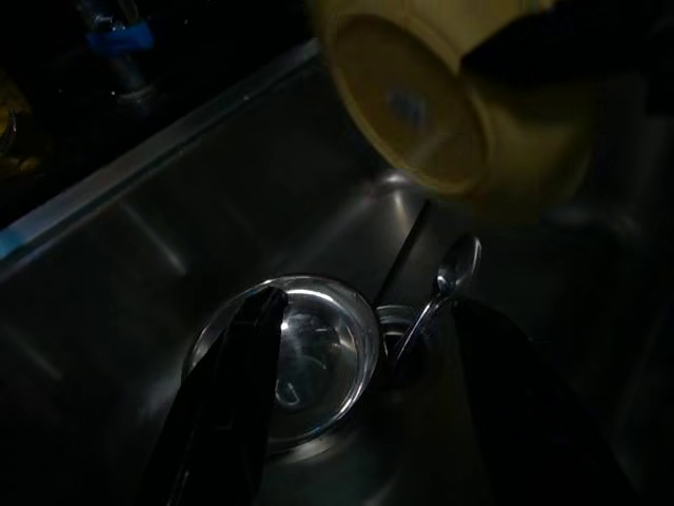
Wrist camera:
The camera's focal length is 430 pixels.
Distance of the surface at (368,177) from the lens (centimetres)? It's about 54 cm away.
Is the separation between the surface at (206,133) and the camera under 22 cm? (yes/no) No.
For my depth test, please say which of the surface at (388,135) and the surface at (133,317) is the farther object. I think the surface at (133,317).
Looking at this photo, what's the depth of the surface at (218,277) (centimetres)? It's 43 cm away.
